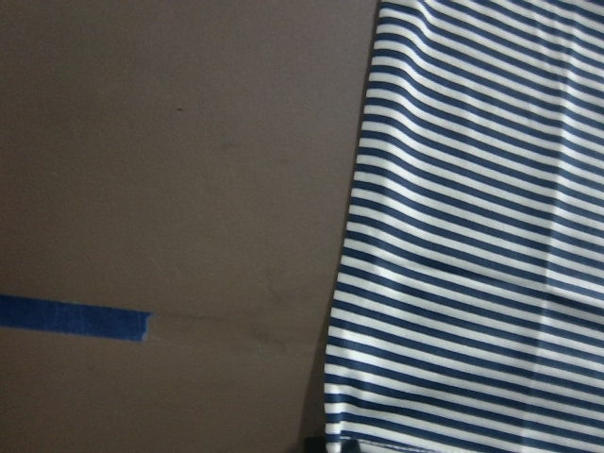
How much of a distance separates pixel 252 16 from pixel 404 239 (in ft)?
0.329

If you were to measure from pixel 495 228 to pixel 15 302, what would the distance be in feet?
0.580

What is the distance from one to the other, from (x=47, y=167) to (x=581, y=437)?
230 millimetres

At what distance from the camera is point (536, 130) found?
18.3cm

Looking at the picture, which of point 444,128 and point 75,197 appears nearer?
point 75,197

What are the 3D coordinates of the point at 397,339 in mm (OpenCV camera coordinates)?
(36, 42, 166)

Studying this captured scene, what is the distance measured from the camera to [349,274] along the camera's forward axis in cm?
16.3

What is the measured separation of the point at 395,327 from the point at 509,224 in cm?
6.3

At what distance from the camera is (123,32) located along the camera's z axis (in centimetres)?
15.3

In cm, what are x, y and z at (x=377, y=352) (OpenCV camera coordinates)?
(2.8, 4.6, 16.4)

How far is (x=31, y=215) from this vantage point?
0.146 m

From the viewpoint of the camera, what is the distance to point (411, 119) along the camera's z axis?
17.1 centimetres

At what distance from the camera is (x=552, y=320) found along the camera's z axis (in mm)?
180

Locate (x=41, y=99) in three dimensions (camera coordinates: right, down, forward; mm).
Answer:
(-88, -44, 148)

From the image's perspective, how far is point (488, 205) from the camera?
0.177m

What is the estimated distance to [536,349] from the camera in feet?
0.583

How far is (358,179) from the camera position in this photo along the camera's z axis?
6.50 inches

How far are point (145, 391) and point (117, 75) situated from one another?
10.9cm

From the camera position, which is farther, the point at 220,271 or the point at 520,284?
the point at 520,284

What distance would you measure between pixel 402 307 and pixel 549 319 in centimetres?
6.5
